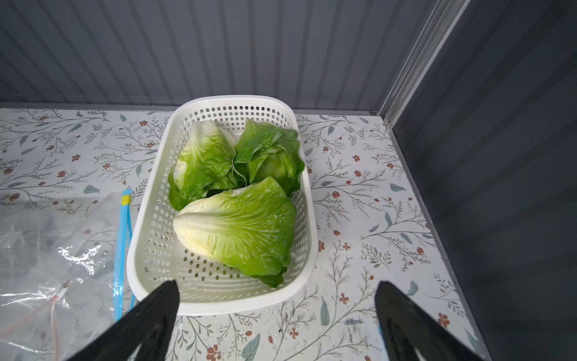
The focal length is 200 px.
Input: Relative to the hand, does the white perforated basket at x=236, y=101 fall on the left or right?
Output: left
Input: in the cam frame, jaws up or down toward the white perforated basket at x=236, y=101
Output: up
